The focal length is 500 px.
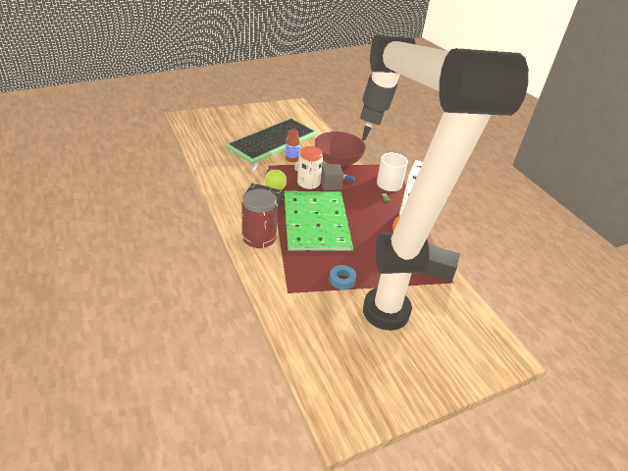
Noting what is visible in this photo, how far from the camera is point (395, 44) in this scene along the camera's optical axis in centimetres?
107.7

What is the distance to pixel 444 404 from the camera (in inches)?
38.43

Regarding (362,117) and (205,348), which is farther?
(205,348)

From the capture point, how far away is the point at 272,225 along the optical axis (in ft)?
4.084

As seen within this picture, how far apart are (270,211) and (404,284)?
377 mm

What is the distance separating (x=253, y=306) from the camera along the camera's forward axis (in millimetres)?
1135

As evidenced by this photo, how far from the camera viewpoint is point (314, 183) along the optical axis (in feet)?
4.864

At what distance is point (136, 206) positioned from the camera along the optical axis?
8.891ft

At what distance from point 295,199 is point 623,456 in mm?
1578

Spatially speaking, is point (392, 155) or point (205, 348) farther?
point (205, 348)

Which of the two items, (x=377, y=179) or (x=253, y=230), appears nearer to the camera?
(x=253, y=230)

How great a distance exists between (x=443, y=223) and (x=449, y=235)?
0.368ft

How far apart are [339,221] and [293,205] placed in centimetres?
13.8

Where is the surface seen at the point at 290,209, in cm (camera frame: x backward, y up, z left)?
(-139.6, 7.3, 6.3)

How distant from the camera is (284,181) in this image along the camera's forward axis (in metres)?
1.447

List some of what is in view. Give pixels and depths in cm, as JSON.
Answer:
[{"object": "bottle", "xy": [292, 146], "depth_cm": 156.7}, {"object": "jar", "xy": [310, 167], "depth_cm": 144.0}, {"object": "bowl", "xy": [340, 147], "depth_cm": 167.0}, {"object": "mug", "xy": [392, 174], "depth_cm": 148.6}]

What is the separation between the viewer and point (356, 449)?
0.895 m

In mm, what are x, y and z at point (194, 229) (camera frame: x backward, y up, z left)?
(-2609, 34, 611)
